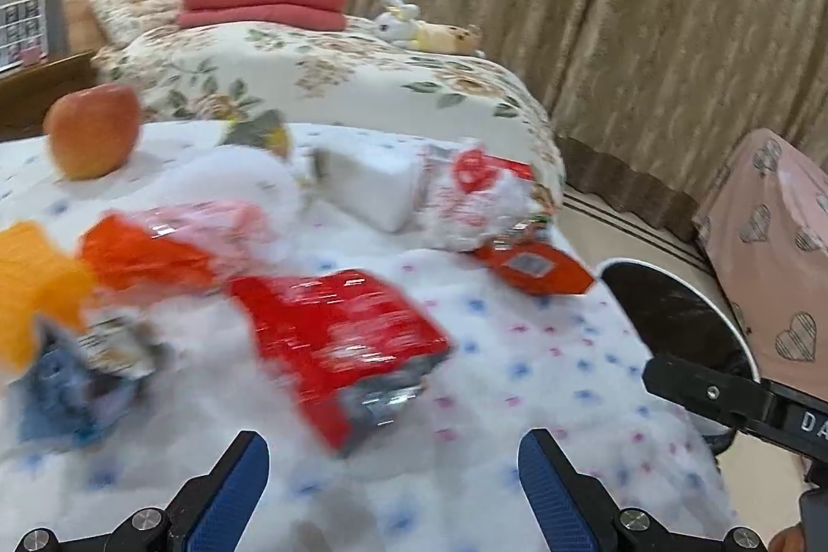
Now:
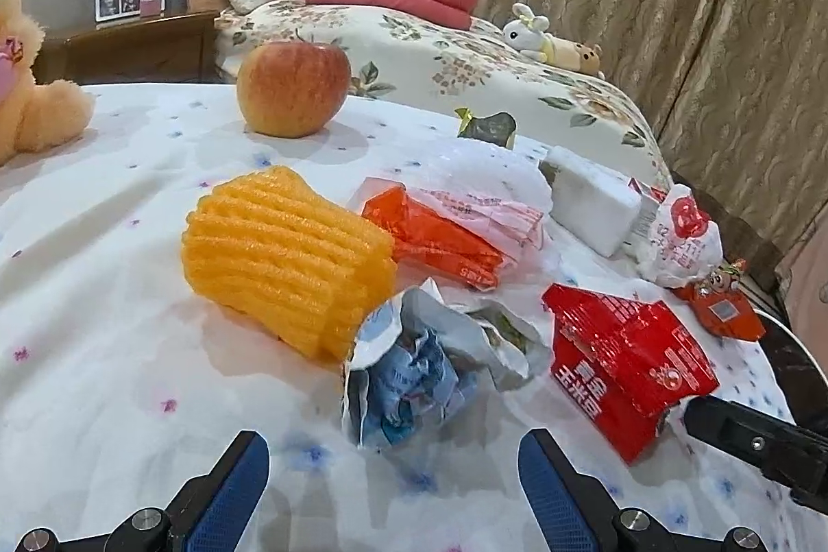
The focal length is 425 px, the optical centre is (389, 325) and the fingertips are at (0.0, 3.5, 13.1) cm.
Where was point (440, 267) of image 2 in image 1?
[163, 280]
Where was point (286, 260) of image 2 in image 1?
out of view
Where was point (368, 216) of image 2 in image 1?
[86, 248]
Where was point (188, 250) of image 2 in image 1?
out of view
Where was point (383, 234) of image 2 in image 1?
[71, 264]
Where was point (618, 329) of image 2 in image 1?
[284, 310]
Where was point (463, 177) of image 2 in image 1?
[191, 188]
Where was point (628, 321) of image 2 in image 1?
[299, 300]
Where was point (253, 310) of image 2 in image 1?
out of view
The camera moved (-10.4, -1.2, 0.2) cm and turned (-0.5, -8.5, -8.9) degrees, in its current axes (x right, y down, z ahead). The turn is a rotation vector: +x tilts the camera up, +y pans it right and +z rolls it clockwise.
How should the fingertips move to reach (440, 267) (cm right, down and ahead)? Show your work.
In image 1: (163, 280)
Lens distortion: too large to triangulate
Estimated depth ≈ 19.8 cm
Right of the camera = (x − centre x) × depth / focal length = (440 − 389) × 19.8 / 425 = 2.4 cm
Down from the camera = (y − centre y) × depth / focal length = (267 − 325) × 19.8 / 425 = -2.7 cm
Offset = (right, down, depth) − fingertips = (2.4, -2.7, 19.8) − (0.0, 3.5, 13.1) = (2.4, -6.2, 6.7) cm
Between the fingers? no
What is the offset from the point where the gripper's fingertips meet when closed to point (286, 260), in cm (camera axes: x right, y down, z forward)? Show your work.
In image 1: out of view, so can't triangulate
Estimated depth ≈ 13.3 cm
Right of the camera = (x − centre x) × depth / focal length = (286 − 389) × 13.3 / 425 = -3.2 cm
Down from the camera = (y − centre y) × depth / focal length = (260 − 325) × 13.3 / 425 = -2.0 cm
Offset = (right, down, depth) − fingertips = (-3.2, -2.0, 13.3) − (0.0, 3.5, 13.1) = (-3.2, -5.5, 0.2) cm
Between the fingers? no
